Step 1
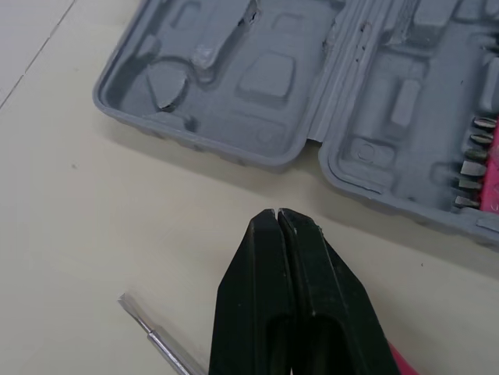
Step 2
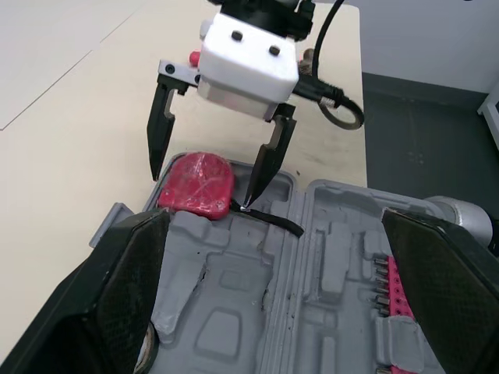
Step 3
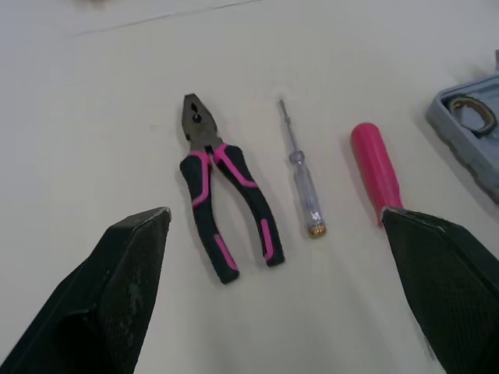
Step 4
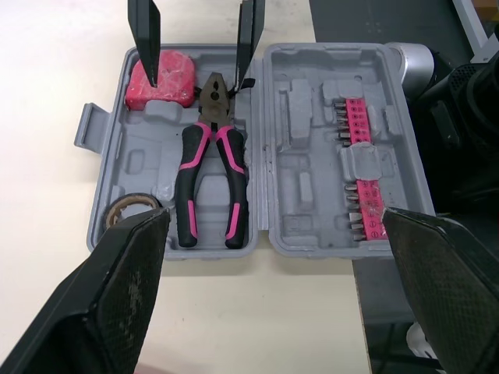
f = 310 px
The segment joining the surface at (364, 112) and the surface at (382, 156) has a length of 4 cm.
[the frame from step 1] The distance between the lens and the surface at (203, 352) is 14 cm.
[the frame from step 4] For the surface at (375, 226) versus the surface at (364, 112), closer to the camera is the surface at (375, 226).
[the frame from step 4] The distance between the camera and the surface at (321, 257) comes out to 21 cm.
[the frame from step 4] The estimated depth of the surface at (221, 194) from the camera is 24 cm.
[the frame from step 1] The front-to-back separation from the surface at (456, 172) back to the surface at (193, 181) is 3 cm.
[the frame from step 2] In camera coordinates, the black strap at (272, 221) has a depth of 25 cm.
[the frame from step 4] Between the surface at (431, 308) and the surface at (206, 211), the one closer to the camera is the surface at (431, 308).
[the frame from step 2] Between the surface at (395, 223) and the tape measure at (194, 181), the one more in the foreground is the surface at (395, 223).
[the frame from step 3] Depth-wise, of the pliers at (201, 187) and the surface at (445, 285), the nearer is the surface at (445, 285).
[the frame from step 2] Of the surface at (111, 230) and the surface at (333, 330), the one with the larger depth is the surface at (333, 330).
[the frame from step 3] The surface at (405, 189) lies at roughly 24 cm from the camera.
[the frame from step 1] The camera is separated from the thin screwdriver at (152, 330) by 15 cm.
